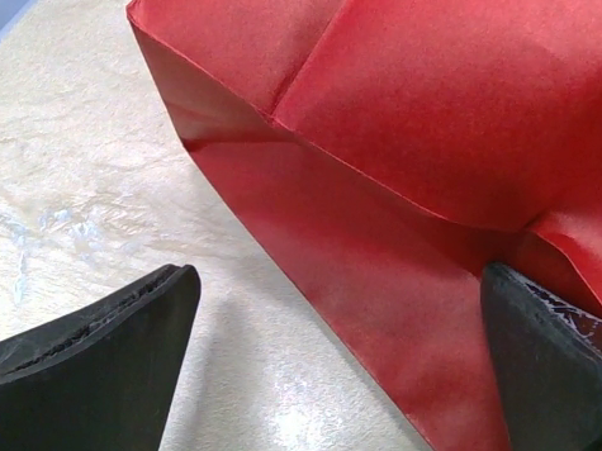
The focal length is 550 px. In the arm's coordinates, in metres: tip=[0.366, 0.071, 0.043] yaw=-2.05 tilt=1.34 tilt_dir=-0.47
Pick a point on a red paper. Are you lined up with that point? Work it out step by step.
Red paper: pixel (540, 72)
Where the gripper would land if it went straight down: (338, 284)
Offset right in the image ≈ 0.042 m
Offset up in the image ≈ 0.021 m
Image right, in the arm's axes = (cos(yaw), sin(yaw)) = (cos(-2.05), sin(-2.05)) = (-0.461, -0.887)
Image up, in the arm's axes = (-sin(yaw), cos(yaw)) = (0.887, -0.461)
Move = offset right * image right + offset up * image up = 0.042 * (-0.461, -0.887) + 0.021 * (0.887, -0.461) = (-0.001, -0.047) m
Target = tip + move = (0.366, 0.071) + (-0.001, -0.047) = (0.365, 0.024) m
Length of the move = sqrt((-0.001)^2 + (-0.047)^2) = 0.047 m
Lined up (within 0.02 m)? 0.047 >= 0.02, so no
